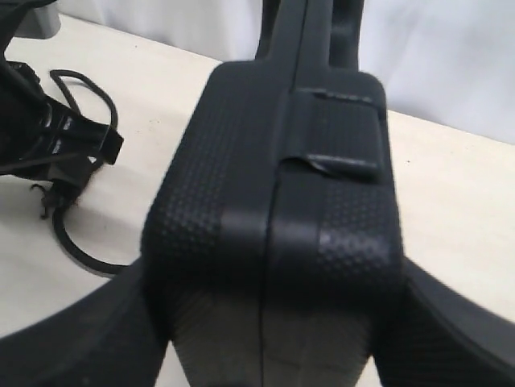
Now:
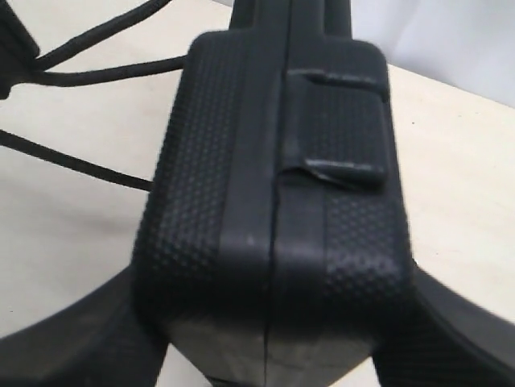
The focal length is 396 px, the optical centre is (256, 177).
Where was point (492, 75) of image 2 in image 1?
[482, 114]
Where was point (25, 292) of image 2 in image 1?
hidden
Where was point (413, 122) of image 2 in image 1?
[408, 161]
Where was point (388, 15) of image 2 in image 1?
[380, 63]
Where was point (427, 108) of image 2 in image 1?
[424, 147]
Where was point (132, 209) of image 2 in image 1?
hidden
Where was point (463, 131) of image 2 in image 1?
[460, 168]
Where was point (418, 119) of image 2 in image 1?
[416, 158]
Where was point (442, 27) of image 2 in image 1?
[432, 72]
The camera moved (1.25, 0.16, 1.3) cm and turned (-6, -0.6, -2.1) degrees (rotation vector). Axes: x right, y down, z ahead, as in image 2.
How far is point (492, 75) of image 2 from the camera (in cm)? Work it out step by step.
Same point in image 1: (482, 114)
Lens distortion: small
Corrected for the turn = (482, 114) rotated by (6, 0.6, 2.1) degrees = (495, 79)
Disparity in y = 79 − 75 = 4 px, too small to triangulate
Depth by eye ≈ 48.6 cm
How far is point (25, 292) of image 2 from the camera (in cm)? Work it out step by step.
Same point in image 1: hidden, so can't triangulate
Depth by eye ≈ 26.5 cm
